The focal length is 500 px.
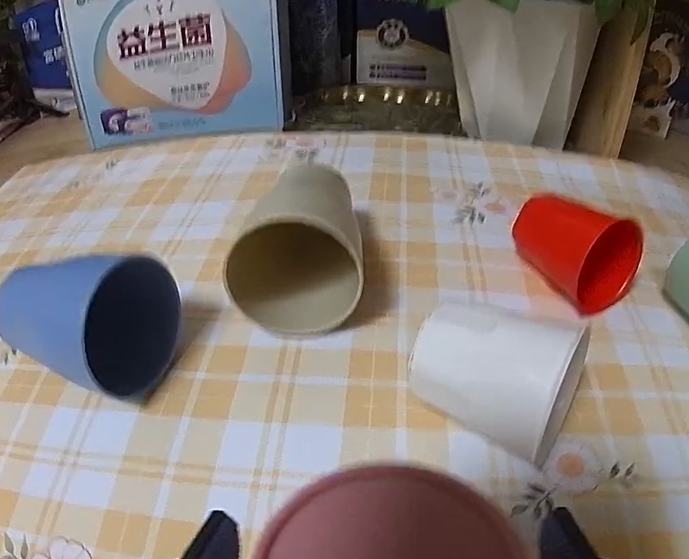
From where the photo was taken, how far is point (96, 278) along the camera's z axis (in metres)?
0.204

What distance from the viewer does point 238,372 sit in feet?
0.833

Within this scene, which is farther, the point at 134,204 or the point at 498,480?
the point at 134,204

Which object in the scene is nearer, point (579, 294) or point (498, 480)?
point (498, 480)

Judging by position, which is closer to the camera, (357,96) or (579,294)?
(579,294)

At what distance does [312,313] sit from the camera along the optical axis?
27.6 cm

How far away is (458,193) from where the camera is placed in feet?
1.307

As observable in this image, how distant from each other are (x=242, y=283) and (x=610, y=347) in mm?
212

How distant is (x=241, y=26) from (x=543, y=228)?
0.417 m

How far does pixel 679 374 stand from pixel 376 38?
0.611 meters

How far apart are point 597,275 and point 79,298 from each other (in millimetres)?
299

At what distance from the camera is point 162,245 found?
35.2cm

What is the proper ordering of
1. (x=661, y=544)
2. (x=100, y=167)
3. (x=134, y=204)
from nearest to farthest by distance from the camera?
(x=661, y=544) < (x=134, y=204) < (x=100, y=167)

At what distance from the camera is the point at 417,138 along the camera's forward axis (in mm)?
489

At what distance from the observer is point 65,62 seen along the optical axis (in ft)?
2.360

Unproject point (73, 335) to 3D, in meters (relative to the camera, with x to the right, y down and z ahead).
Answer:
(-0.121, 0.019, 0.198)

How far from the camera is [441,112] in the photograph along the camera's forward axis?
624mm

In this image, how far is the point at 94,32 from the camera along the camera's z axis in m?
0.507

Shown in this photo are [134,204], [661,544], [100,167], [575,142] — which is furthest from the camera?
[575,142]

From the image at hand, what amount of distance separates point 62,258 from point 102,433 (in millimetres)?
190

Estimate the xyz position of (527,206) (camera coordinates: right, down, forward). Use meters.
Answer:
(0.115, -0.050, 0.304)

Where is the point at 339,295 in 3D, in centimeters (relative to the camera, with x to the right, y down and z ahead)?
(-0.3, 0.9, 27.2)

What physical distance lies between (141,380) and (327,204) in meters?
0.132
